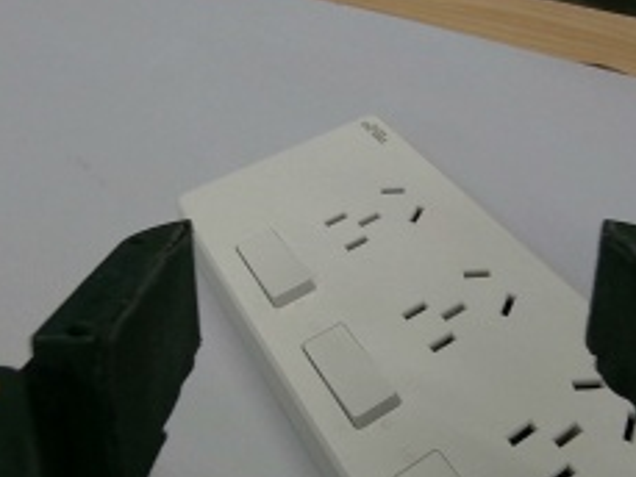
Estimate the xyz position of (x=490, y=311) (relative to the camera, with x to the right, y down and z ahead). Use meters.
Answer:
(0.049, 0.021, 0.170)

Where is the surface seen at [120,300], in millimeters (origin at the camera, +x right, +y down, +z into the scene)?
(-24, 7, 74)

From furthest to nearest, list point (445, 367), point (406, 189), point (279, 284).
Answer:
point (406, 189) > point (279, 284) > point (445, 367)

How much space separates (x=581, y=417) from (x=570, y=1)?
159.1 centimetres

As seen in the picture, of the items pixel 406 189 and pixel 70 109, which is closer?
pixel 406 189

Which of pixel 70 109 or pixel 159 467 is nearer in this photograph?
pixel 159 467

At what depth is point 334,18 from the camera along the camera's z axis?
1.101 ft

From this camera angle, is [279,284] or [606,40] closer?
[279,284]

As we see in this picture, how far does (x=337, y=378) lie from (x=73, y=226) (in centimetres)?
13.8

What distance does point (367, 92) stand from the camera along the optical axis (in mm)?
285

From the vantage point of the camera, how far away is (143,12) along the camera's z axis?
14.08 inches

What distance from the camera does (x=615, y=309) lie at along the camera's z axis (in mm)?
93

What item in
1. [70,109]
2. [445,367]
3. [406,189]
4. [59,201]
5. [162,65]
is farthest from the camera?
[162,65]

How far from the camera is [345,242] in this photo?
0.629 feet

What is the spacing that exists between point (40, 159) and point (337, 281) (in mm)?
166

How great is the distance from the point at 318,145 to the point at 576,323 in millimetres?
110

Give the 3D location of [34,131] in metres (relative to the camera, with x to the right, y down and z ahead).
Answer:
(-0.133, -0.051, 0.288)

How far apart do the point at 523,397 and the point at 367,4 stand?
0.300 metres

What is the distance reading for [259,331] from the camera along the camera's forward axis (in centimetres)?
17.3

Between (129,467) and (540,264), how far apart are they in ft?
0.463

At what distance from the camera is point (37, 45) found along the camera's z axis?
1.125 feet

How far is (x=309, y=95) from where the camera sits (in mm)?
288

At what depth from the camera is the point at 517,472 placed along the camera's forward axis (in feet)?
0.458
